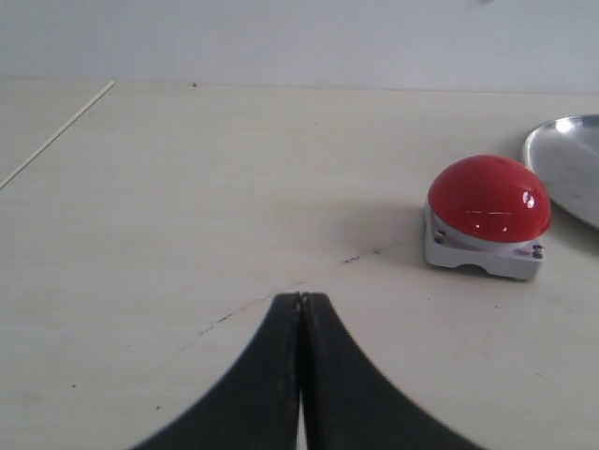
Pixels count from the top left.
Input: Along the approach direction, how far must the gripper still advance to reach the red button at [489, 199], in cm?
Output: 22.0 centimeters
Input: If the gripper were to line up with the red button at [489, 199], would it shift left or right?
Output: right
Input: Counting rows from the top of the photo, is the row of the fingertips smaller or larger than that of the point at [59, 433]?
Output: smaller
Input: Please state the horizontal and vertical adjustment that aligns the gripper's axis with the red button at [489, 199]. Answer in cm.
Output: 13.9 centimeters to the right; 4.4 centimeters down
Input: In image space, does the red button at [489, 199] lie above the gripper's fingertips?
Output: yes
